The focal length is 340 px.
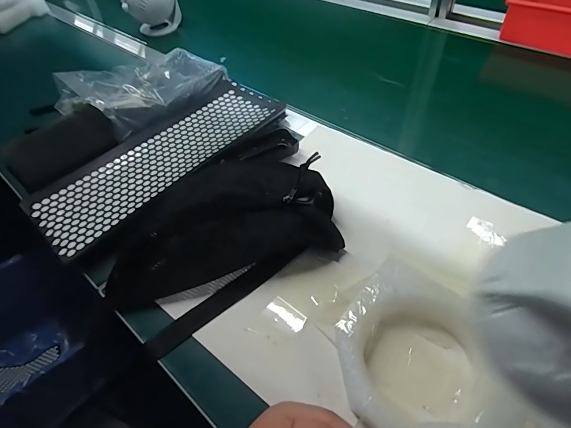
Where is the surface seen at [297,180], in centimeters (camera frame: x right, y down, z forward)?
(1.4, -3.9, 39.4)

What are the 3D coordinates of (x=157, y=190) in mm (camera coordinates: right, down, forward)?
(-170, -31, 457)

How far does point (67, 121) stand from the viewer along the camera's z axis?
0.587 m

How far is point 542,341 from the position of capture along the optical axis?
17.6 centimetres

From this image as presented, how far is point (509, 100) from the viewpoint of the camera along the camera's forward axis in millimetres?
867

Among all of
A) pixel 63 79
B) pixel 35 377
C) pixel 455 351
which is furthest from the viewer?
pixel 35 377

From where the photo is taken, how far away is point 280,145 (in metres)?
0.507

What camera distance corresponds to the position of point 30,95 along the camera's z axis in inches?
46.04

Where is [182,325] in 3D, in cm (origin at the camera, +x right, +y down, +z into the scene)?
(-10.8, 11.8, 36.5)

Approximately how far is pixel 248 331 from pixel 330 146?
296 mm

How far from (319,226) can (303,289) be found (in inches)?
2.86

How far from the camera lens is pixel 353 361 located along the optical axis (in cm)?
29.2

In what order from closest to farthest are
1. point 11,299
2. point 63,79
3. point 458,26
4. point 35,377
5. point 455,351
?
point 455,351 → point 63,79 → point 458,26 → point 35,377 → point 11,299

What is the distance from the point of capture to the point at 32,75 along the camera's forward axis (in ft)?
3.651

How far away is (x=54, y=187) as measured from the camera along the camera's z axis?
0.476 meters

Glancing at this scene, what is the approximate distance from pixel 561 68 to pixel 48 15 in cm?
130.4

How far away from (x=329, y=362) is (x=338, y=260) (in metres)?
0.112

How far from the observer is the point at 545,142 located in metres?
0.849

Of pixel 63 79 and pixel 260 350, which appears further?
pixel 63 79

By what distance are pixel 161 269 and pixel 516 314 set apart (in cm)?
33.5

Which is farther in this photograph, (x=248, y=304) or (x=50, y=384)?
(x=50, y=384)

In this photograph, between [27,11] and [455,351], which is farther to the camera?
[27,11]

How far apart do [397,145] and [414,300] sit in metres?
0.758
